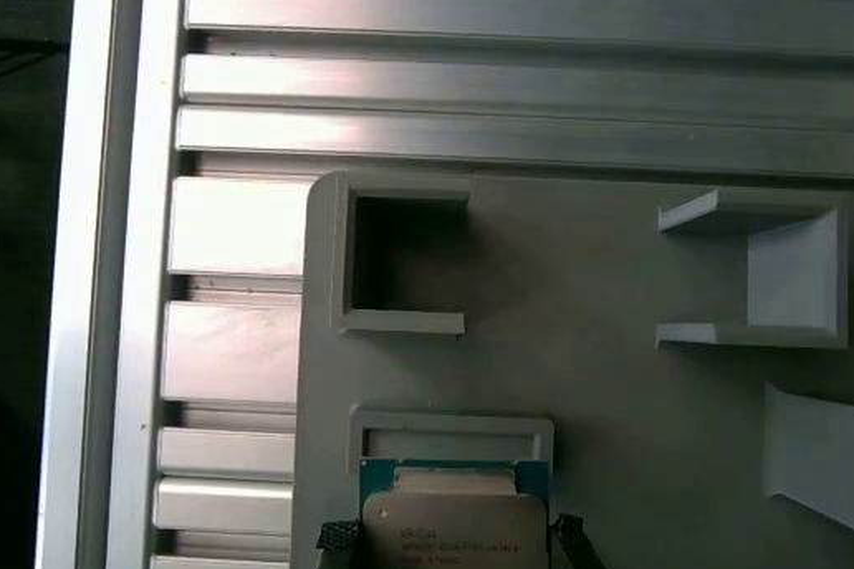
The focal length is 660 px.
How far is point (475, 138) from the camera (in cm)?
20.9
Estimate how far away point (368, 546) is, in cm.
14.8
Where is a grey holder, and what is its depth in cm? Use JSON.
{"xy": [796, 240], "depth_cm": 17.5}
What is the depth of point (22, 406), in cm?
104.5
